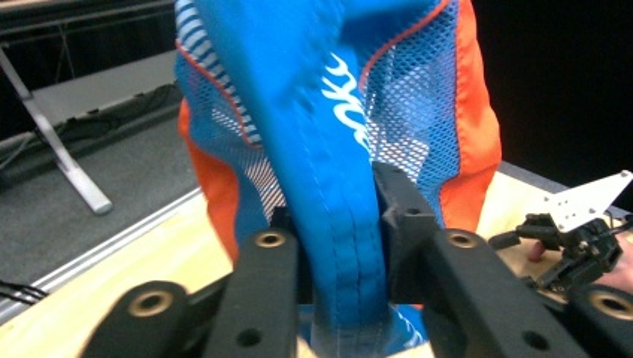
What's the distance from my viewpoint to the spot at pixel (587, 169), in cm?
I'd estimate 124.1 centimetres.
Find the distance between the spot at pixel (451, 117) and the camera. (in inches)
4.6 inches, roughly.
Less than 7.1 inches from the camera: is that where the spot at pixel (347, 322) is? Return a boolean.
true
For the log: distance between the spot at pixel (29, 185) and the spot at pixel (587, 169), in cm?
My estimate is 231.3 centimetres.
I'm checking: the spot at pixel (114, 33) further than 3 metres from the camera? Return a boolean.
false
